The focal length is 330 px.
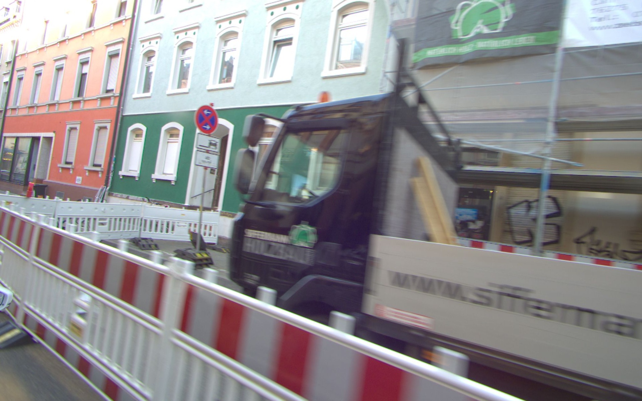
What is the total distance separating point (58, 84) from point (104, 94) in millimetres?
5514

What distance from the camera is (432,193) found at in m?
2.62

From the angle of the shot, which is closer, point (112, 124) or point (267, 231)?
point (267, 231)

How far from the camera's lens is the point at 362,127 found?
2.61 meters

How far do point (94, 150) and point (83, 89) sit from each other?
4280 mm

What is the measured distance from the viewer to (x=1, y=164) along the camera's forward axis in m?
21.4

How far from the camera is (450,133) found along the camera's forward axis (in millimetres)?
3618

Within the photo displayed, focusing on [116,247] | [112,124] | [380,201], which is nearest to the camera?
[380,201]

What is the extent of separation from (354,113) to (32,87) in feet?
83.4

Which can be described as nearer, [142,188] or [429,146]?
[429,146]

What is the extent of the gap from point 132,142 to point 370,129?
14.2m

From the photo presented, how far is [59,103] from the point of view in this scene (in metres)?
17.6

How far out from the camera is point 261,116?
2.88 metres

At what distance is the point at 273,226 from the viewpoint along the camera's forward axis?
2935 mm

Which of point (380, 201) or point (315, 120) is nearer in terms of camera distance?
point (380, 201)

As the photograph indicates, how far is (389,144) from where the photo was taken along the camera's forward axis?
2297 mm

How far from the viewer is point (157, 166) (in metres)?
12.5

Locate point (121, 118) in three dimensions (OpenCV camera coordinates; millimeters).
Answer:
(-8594, -3760, 14104)

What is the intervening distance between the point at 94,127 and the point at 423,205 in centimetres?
1756

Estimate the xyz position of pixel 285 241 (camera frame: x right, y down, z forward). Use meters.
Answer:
(-0.32, 0.26, 2.82)

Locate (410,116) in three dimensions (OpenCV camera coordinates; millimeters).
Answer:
(669, -679, 2509)

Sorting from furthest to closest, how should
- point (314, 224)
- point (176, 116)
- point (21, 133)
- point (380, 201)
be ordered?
point (21, 133)
point (176, 116)
point (314, 224)
point (380, 201)

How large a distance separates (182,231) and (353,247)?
8.59 m
